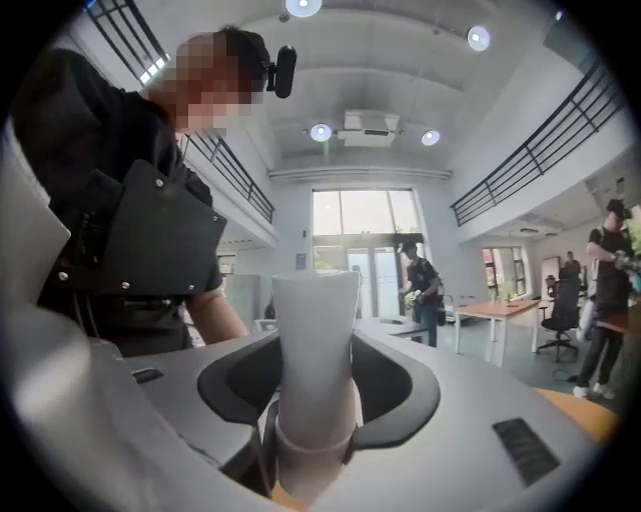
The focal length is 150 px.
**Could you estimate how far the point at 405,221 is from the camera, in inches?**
201.8 in

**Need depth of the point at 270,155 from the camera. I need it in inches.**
184.8 in

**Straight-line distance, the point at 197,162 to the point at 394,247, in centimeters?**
563.0 cm

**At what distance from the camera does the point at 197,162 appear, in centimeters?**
155.2 cm

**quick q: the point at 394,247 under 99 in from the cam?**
no

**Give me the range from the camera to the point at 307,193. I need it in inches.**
210.9 in

